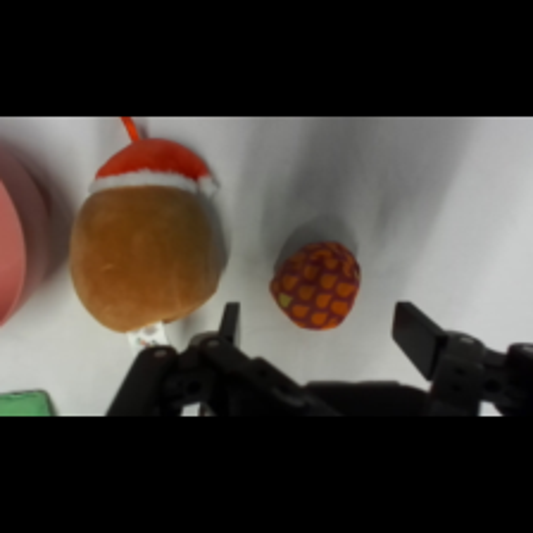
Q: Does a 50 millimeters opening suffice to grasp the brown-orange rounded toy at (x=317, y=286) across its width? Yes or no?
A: No.
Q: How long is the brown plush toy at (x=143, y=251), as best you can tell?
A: Based on the photo, the length of the brown plush toy at (x=143, y=251) is estimated at 129 millimeters.
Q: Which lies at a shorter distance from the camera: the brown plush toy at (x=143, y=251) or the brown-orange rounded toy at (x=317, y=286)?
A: Out of the brown plush toy at (x=143, y=251) and the brown-orange rounded toy at (x=317, y=286), closest to the camera is the brown plush toy.
